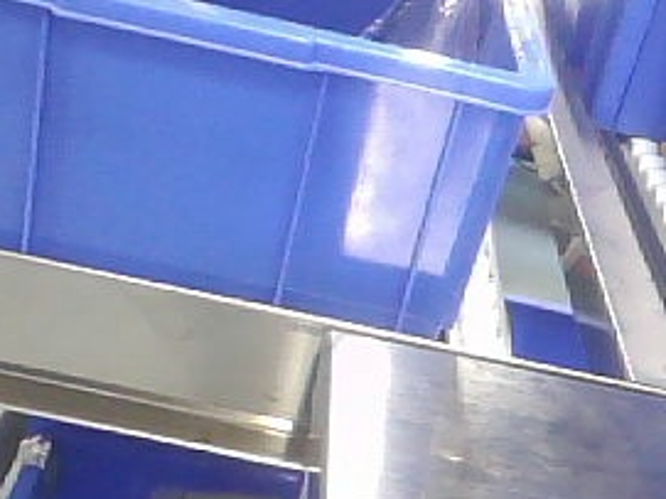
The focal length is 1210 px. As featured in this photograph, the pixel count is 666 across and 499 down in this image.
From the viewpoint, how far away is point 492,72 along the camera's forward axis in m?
0.596

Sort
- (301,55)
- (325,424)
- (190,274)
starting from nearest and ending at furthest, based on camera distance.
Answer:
(325,424) < (301,55) < (190,274)

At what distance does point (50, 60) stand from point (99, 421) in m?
0.204

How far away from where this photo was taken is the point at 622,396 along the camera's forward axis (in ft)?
1.964

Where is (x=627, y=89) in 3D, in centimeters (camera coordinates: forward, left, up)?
(108.8, -25.9, 14.0)

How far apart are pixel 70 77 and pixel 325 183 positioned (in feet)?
0.446

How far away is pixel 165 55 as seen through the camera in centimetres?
58.7

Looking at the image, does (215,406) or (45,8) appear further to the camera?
(215,406)

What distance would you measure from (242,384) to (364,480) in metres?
0.190

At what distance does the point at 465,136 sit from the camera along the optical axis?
1.968 ft

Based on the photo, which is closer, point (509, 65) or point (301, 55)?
point (301, 55)

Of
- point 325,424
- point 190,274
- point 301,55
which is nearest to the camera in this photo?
point 325,424

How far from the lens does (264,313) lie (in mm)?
624

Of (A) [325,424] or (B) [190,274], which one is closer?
(A) [325,424]

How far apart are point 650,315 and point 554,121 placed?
0.329 meters

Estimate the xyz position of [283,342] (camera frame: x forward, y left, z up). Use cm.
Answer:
(63.3, 2.5, -4.9)

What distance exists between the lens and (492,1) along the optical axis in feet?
2.584

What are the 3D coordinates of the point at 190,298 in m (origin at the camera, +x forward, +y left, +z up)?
(0.623, 0.073, -0.025)

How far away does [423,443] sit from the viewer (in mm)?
509

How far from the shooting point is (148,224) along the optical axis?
62.7 cm

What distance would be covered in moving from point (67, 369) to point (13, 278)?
6.0 cm

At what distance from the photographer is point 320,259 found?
2.066ft

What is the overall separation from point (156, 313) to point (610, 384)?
9.19 inches
